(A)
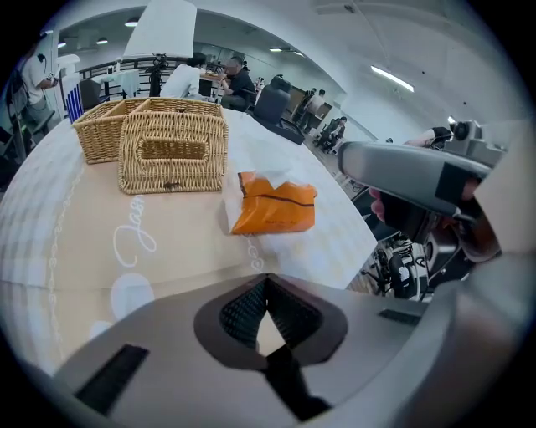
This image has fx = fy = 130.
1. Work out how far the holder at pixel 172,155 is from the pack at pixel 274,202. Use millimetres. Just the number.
180
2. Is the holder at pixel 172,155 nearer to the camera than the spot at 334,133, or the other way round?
holder at pixel 172,155
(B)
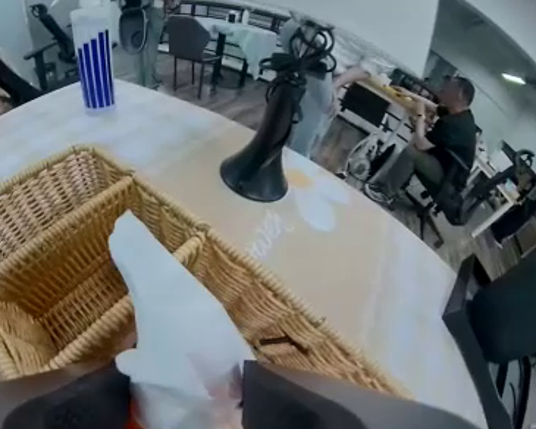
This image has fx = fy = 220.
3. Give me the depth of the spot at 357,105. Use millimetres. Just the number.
2902
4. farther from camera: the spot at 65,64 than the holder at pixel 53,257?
yep
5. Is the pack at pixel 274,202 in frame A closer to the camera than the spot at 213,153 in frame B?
yep
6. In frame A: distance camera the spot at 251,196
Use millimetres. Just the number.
161
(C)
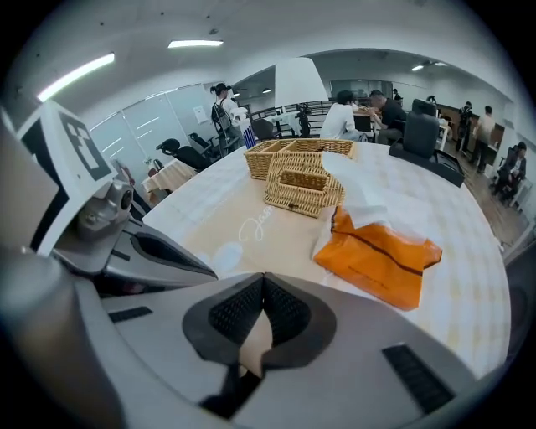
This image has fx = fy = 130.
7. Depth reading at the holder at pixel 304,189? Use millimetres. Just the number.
243
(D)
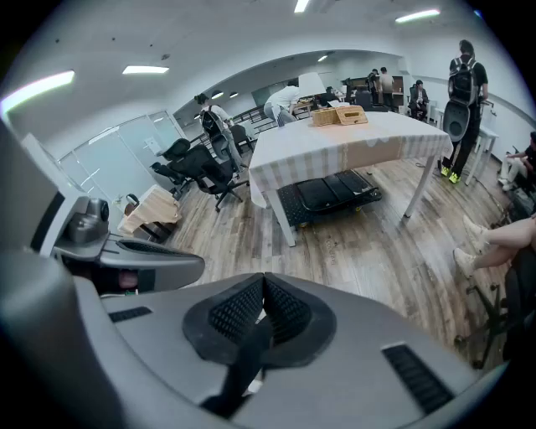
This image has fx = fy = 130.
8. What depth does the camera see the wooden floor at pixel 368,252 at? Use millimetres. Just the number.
769
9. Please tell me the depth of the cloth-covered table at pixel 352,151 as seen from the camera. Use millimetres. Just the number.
445
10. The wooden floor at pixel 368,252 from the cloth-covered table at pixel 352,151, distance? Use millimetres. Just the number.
765
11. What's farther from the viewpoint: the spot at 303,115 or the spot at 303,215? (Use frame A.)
spot at 303,115
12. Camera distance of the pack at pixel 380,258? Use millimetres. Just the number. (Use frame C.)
101
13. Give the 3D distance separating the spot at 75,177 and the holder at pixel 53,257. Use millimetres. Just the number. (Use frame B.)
79
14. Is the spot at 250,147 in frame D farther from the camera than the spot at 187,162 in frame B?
yep
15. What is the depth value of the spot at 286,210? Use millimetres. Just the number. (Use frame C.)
270
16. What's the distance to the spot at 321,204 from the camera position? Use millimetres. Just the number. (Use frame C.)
223
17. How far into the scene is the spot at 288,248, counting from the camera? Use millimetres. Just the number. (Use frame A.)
207
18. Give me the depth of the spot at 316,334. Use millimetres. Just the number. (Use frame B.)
119
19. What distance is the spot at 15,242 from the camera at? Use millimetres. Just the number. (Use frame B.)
98
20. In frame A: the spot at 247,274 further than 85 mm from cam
yep
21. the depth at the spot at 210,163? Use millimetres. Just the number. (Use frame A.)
189
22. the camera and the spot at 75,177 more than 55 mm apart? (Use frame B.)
yep
